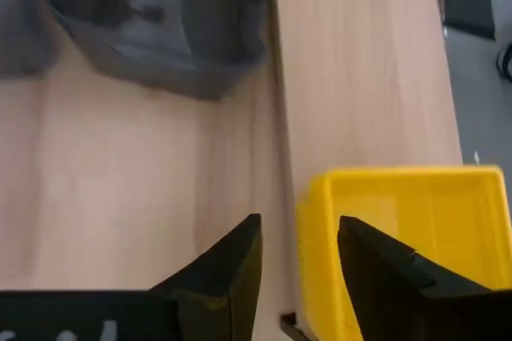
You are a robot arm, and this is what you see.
Which side should I shove the resting grey basket @ [174, 34] from, left or right, so it slides out of the frame across the closer side edge?
Options: right | left

right

Suppose a robot must pull the resting grey basket @ [174, 34], not push it, so it ends up further off-centre in the image. Which side of the resting grey basket @ [174, 34] should the gripper hold, right or left?
Options: right | left

left

The yellow basket @ [438, 207] should sit in the middle of the final image. Trimming is not allowed, only adding canvas: which side, right or left?
Options: right | left

right

